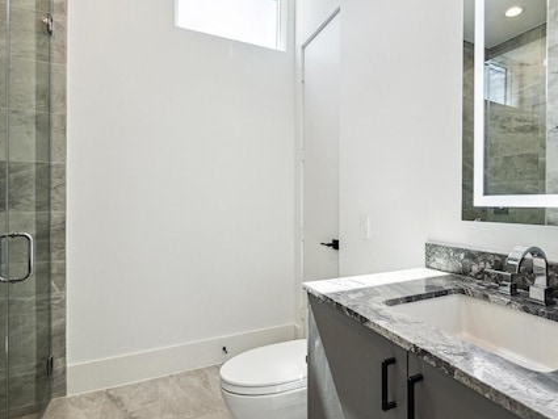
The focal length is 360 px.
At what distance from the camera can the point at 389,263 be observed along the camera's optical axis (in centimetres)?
175

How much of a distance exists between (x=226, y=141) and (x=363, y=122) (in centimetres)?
113

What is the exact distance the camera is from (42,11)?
214 centimetres

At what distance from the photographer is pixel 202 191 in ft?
8.70

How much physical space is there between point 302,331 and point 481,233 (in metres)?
1.81

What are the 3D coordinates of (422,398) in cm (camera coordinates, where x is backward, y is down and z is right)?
(-74, 41, 31)

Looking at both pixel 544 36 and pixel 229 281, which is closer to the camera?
pixel 544 36

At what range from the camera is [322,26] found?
244 cm

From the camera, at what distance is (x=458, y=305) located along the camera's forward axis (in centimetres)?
114

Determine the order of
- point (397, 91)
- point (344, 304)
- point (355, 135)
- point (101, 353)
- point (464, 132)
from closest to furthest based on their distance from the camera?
point (344, 304)
point (464, 132)
point (397, 91)
point (355, 135)
point (101, 353)

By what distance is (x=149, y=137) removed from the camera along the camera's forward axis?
2511mm

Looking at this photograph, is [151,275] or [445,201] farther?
[151,275]

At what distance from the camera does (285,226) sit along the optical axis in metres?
2.90

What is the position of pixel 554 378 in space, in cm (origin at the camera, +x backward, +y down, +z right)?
(-54, 28, 46)

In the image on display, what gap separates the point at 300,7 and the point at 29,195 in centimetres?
221

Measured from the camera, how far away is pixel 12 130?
1.77m

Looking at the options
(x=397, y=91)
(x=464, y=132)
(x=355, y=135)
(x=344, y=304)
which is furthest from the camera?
(x=355, y=135)

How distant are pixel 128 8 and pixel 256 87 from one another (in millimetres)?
933

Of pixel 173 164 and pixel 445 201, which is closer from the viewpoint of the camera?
pixel 445 201

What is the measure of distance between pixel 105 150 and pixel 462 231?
2.16m

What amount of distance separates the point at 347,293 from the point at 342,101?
1420mm

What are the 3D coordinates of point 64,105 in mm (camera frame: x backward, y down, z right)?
(-2334, -621, -1252)

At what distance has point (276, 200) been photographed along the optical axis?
2.87 metres
